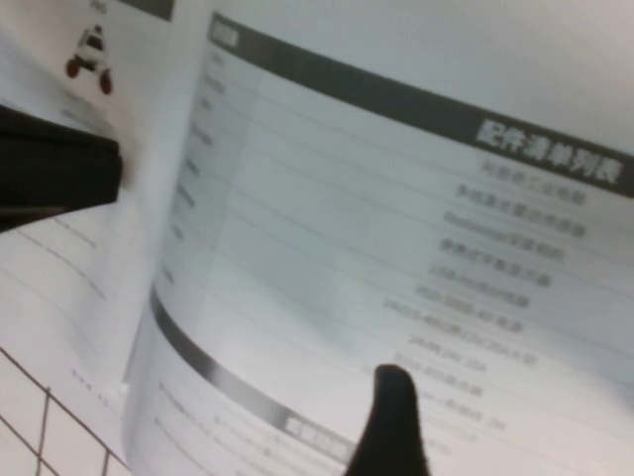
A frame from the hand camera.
1. Next: pixel (134, 258) or pixel (372, 171), which is closer to the camera?
A: pixel (372, 171) B: pixel (134, 258)
A
2. Quick one: pixel (320, 30) nearer the lens than pixel (392, 403)?
A: No B: Yes
A
3. Determine the distance from pixel (392, 403) to pixel (601, 191).
A: 3.0 cm B: 5.3 cm
B
4. Which is closer to the camera if you compare pixel (362, 195) and pixel (601, 191)?
A: pixel (362, 195) B: pixel (601, 191)
B
5. Tell me how far into the scene pixel (342, 289) sits, measured from the camera.
A: 27.8 cm B: 14.7 cm
B
